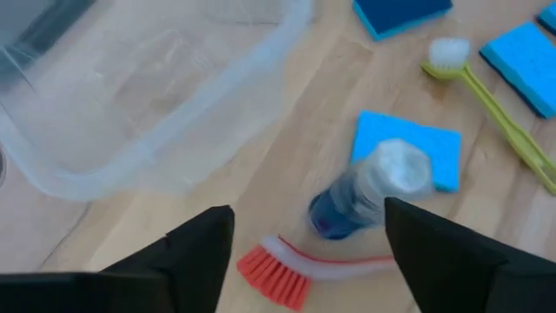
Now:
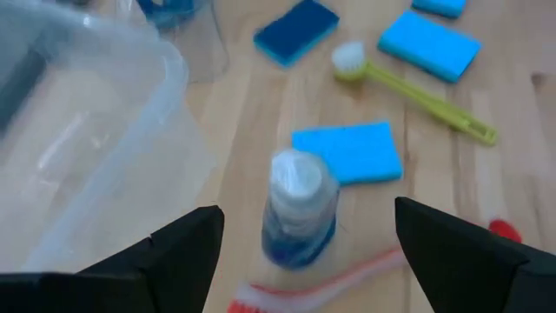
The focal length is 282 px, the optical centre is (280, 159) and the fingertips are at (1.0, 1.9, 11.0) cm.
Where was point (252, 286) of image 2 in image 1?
[278, 237]
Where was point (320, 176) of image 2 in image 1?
[426, 179]
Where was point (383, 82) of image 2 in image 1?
[472, 91]
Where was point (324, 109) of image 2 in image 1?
[400, 98]
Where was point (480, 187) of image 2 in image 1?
[526, 231]
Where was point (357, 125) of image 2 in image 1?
[428, 126]
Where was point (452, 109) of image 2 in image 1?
[530, 144]
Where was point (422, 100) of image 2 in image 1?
[503, 123]
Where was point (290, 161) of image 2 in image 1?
[400, 153]
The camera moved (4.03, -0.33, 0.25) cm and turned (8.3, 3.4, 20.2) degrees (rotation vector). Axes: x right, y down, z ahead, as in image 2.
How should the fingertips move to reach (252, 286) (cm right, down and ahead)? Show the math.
In image 1: (278, 237)
Lens distortion: small
With the camera's turn undone = (278, 237) rotated by (-8.3, -3.4, -20.2) degrees = (297, 281)
Parallax in x = 297 − 252 = 45 px
Pixels from centre = 297 − 280 = 17 px
Depth = (focal length × move right − pixels from centre × move ahead) ÷ parallax = (282 × 4.03 − 17 × 0.25) ÷ 45 = (1136.46 − 4.25) ÷ 45 = 1132.21 ÷ 45 = 25.2 cm
Right of the camera = (x − centre x) × depth ÷ focal length = (252 − 280) × 25.2 ÷ 282 = -2.5 cm
Down from the camera = (y − centre y) × depth ÷ focal length = (286 − 159) × 25.2 ÷ 282 = 11.3 cm
Offset = (right, down, depth) − fingertips = (-2.5, 11.3, 25.2) − (1.0, 1.9, 11.0) = (-3.5, 9.4, 14.2) cm
Between the fingers? no
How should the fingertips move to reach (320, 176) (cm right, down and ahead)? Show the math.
In image 1: (426, 179)
Lens distortion: small
With the camera's turn undone = (426, 179) rotated by (-8.3, -3.4, -20.2) degrees = (412, 170)
Parallax in x = 412 − 320 = 92 px
Pixels from centre = 412 − 280 = 132 px
Depth = (focal length × move right − pixels from centre × move ahead) ÷ parallax = (282 × 4.03 − 132 × 0.25) ÷ 92 = (1136.46 − 33) ÷ 92 = 1103.46 ÷ 92 = 12.0 cm
Right of the camera = (x − centre x) × depth ÷ focal length = (320 − 280) × 12.0 ÷ 282 = 1.7 cm
Down from the camera = (y − centre y) × depth ÷ focal length = (176 − 159) × 12.0 ÷ 282 = 0.7 cm
Offset = (right, down, depth) − fingertips = (1.7, 0.7, 12.0) − (1.0, 1.9, 11.0) = (0.7, -1.2, 1.0) cm
Between the fingers? maybe
